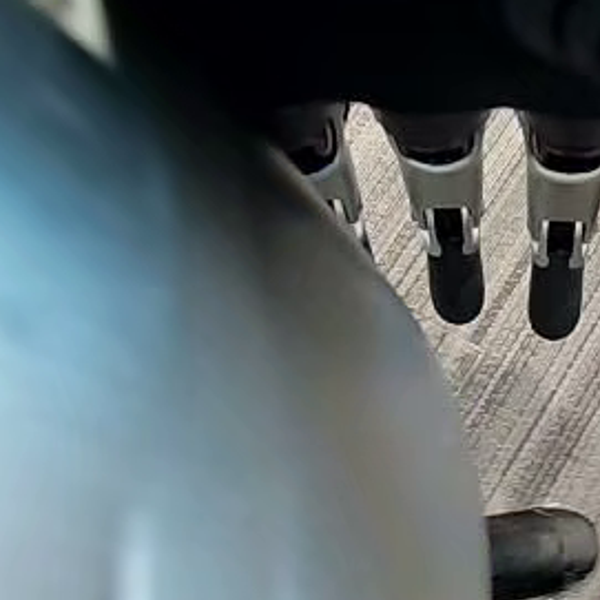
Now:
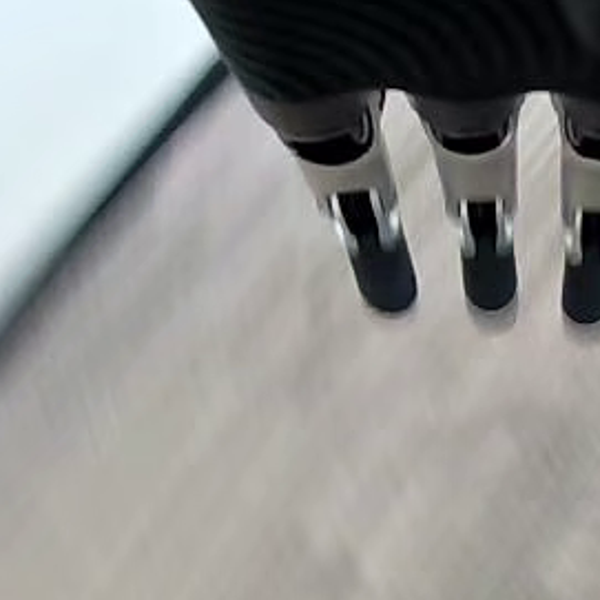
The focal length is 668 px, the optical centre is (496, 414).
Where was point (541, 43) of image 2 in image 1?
on the gripper
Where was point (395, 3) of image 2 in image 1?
on the gripper
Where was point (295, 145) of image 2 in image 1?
on the gripper
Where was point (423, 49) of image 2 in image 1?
on the gripper
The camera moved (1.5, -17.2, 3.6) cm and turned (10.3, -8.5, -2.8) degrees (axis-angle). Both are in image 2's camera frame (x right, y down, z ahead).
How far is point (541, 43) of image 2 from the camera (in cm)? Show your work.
In image 1: it moves with the camera, so can't triangulate
Depth by eye ≈ 7.9 cm
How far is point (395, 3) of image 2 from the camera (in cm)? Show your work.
In image 1: it moves with the camera, so can't triangulate
Depth by eye ≈ 7.7 cm
